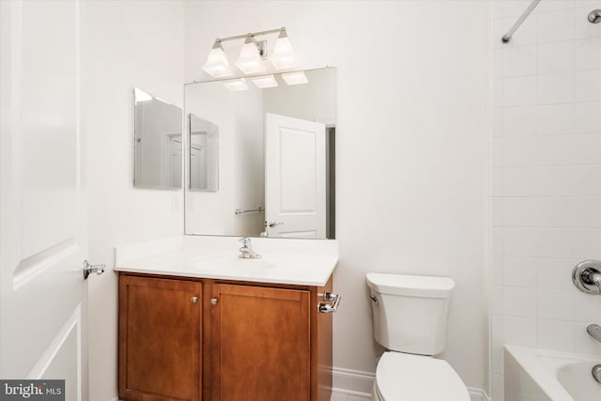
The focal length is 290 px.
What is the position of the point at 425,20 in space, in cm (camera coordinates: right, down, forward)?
(72, -103, 166)

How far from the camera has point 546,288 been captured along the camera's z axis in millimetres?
1450

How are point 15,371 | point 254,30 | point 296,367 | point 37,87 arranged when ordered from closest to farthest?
point 15,371, point 37,87, point 296,367, point 254,30

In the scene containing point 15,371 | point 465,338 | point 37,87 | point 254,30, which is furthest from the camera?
point 254,30

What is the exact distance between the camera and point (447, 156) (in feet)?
5.39

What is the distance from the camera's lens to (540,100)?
4.77 feet

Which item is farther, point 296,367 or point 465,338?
point 465,338

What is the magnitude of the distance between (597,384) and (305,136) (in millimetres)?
1863

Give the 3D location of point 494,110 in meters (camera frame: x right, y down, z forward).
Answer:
(1.02, -0.47, 1.52)

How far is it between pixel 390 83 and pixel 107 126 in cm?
154

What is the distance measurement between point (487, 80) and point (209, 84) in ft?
5.56

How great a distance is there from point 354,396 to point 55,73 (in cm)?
199

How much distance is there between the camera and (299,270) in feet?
4.82

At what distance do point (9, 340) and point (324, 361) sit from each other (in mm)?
1331

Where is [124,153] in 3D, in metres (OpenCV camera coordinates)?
(-0.93, -0.25, 1.54)

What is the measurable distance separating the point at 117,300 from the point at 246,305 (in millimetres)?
727

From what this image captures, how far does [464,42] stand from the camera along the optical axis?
1616 millimetres

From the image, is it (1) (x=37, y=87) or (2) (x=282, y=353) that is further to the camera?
(2) (x=282, y=353)

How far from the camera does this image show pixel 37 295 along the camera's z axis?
1.72 feet

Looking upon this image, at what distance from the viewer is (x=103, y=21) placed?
1403 mm

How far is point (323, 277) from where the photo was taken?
1.34 metres

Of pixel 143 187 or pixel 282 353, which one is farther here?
pixel 143 187

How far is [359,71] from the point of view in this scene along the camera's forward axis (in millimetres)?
1755
